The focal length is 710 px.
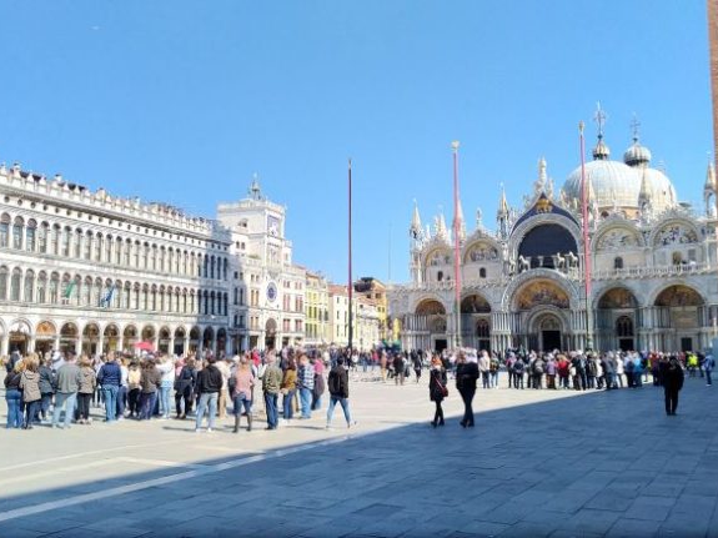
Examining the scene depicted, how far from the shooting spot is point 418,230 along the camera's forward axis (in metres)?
73.0

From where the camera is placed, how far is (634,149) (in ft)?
252

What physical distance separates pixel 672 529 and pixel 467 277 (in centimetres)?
6205

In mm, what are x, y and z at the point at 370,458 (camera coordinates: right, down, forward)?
(167, 2834, 10653)

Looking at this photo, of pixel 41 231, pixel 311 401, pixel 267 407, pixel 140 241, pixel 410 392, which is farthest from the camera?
pixel 140 241

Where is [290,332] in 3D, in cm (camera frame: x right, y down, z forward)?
(-761, 705, 7881)

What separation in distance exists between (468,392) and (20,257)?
4080cm

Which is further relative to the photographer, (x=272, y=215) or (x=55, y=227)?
(x=272, y=215)

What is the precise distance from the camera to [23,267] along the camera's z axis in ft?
155

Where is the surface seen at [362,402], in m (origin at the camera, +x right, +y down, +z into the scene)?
(0.11, 4.09, 21.85)

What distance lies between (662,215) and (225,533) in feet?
190

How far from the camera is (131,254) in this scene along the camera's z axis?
56985mm

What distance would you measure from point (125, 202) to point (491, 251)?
33204 millimetres

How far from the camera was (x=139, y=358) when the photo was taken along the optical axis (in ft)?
63.1

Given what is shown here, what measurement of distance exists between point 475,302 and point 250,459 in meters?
57.8

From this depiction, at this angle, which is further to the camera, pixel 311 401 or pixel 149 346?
pixel 149 346

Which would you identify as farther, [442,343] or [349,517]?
[442,343]

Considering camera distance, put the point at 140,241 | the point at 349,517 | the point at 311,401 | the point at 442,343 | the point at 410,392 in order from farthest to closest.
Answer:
the point at 442,343
the point at 140,241
the point at 410,392
the point at 311,401
the point at 349,517

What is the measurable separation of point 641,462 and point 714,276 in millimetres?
47626

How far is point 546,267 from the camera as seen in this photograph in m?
62.5

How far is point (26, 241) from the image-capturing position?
47688 millimetres

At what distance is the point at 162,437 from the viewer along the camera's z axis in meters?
13.4

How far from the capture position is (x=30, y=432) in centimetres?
1384
